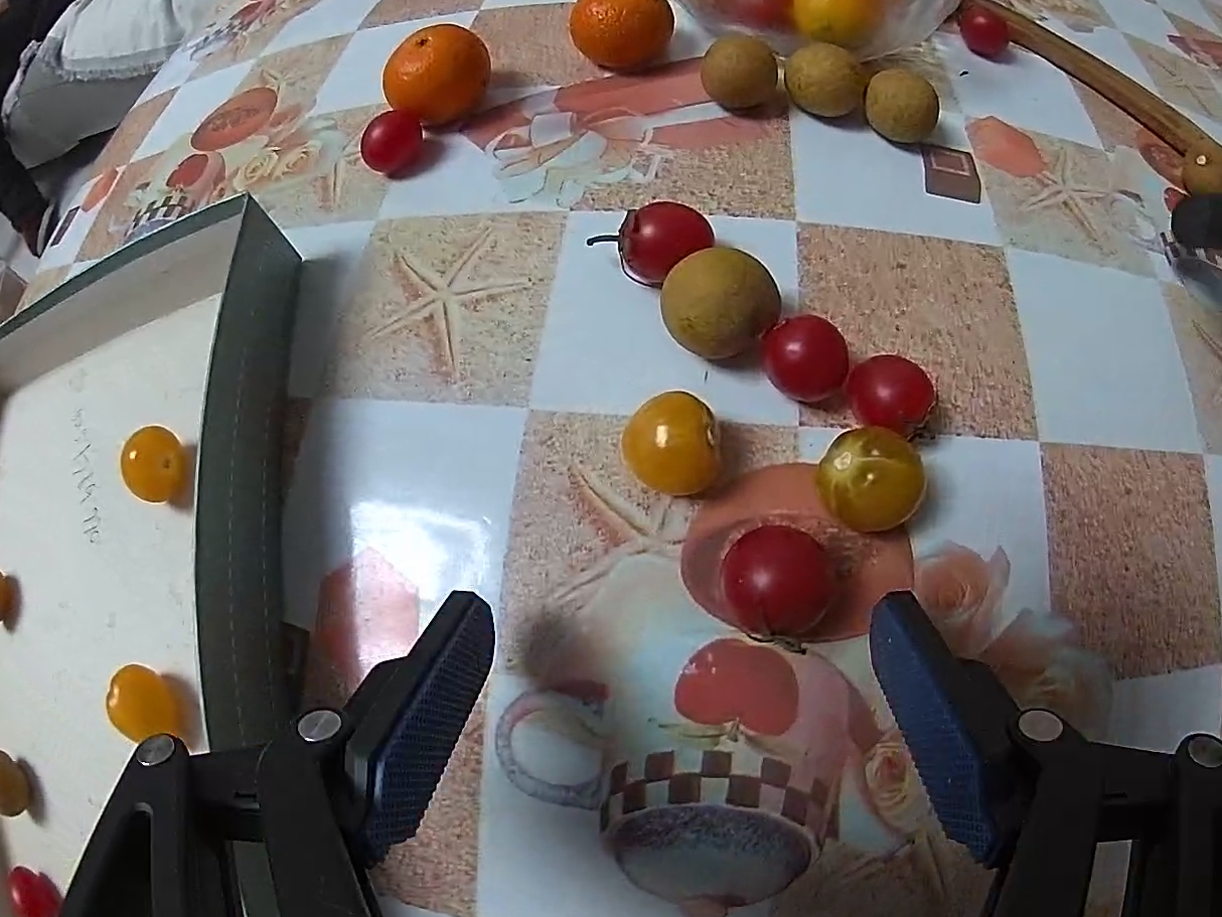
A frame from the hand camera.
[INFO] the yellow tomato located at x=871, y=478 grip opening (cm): 2.3
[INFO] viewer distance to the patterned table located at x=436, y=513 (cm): 14.0
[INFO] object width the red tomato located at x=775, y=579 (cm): 2.4
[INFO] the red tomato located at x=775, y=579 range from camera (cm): 11.5
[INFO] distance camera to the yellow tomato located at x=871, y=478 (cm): 12.3
